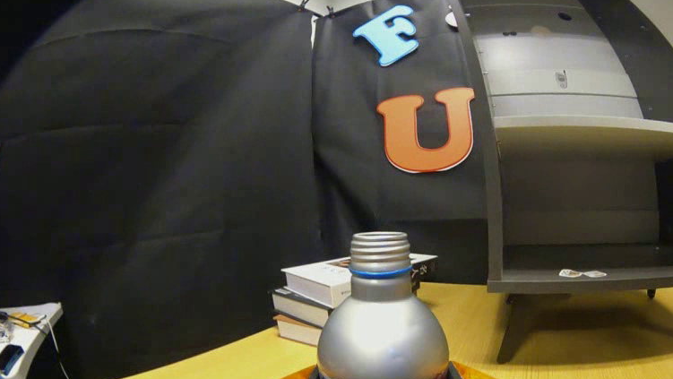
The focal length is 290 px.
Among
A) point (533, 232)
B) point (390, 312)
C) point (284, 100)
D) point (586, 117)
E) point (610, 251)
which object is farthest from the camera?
point (284, 100)

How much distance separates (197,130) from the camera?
782 millimetres

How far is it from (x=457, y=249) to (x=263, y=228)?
55.9cm

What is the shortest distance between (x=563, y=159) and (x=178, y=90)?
1002mm

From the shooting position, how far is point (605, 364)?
174mm

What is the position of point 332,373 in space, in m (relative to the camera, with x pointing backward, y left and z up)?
(-0.090, 0.005, -0.079)

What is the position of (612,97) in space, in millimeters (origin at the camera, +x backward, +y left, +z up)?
(-356, -532, 266)

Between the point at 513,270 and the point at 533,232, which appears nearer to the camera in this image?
the point at 513,270

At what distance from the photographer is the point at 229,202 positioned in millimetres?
803

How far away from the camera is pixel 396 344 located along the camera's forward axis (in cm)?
8.7

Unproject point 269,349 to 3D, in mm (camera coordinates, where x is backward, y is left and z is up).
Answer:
(-377, 119, -274)

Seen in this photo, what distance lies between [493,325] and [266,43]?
119.1 centimetres

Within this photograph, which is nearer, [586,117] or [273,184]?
[586,117]

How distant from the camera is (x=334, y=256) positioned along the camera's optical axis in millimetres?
926

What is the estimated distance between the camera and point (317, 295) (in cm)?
38.5

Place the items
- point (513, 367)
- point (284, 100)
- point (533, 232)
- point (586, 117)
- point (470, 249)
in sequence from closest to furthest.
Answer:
point (586, 117), point (513, 367), point (533, 232), point (470, 249), point (284, 100)

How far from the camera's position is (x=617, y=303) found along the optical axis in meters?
0.321

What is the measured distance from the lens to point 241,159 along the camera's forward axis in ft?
2.761

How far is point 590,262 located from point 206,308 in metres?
0.890

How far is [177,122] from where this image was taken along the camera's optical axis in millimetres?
748

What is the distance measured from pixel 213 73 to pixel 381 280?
971mm

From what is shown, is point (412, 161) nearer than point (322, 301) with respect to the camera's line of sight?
No

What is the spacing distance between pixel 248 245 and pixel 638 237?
0.966 meters
